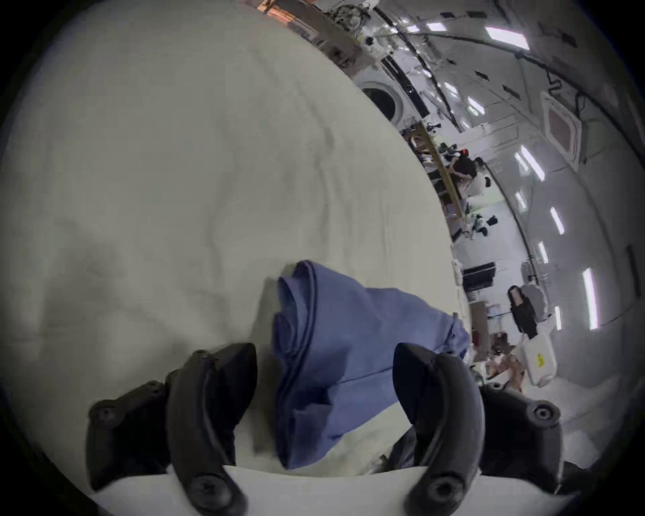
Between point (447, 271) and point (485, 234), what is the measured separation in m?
3.98

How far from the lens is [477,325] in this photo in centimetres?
263.2

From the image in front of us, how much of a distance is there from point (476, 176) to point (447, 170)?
632 millimetres

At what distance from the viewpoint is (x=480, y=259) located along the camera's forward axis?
3.78 metres

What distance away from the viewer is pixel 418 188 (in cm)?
61.1

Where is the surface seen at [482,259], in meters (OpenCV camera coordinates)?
(4.028, 0.017, 3.755)

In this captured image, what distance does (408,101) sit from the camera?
1.00 meters

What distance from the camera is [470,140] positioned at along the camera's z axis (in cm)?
431.4

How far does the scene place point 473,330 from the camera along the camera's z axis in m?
2.63

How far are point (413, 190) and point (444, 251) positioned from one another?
34.2cm

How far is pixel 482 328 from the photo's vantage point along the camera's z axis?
2.54 metres

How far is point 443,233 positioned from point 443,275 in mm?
403

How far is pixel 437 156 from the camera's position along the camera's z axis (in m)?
1.40

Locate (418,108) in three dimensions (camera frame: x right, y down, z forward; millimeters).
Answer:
(725, -1134, 1036)

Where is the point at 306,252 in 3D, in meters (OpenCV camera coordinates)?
(-0.013, -0.005, 0.154)

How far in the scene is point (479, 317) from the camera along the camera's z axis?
8.781 ft
